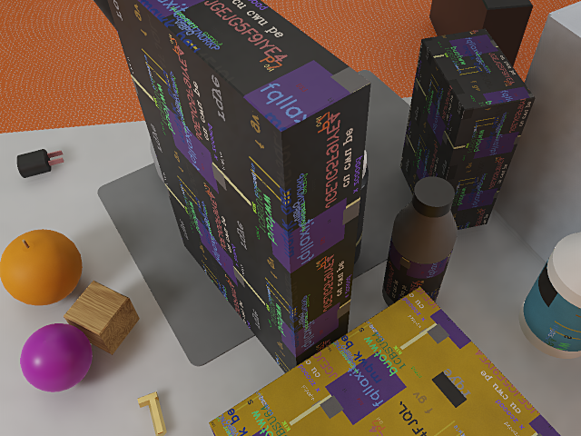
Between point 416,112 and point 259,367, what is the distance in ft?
0.93

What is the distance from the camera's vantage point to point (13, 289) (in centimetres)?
51.9

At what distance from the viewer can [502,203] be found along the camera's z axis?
0.59 metres

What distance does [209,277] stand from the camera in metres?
0.57

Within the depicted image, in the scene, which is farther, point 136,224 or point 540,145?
point 136,224

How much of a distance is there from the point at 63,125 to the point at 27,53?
0.50 meters

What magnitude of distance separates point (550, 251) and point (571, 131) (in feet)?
0.44

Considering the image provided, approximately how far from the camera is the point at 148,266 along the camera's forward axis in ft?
1.91

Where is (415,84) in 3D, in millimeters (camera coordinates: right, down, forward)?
(119, -127, 554)

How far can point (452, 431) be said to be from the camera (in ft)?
1.36

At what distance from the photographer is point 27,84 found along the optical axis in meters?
2.23

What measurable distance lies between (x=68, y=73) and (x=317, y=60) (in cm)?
221.1

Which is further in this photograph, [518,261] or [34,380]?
[518,261]

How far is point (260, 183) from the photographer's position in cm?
31.3

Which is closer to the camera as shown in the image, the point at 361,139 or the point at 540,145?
the point at 361,139

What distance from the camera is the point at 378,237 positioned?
0.59 meters

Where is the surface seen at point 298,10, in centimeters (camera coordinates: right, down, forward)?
(3.3, -88.1, 246.3)
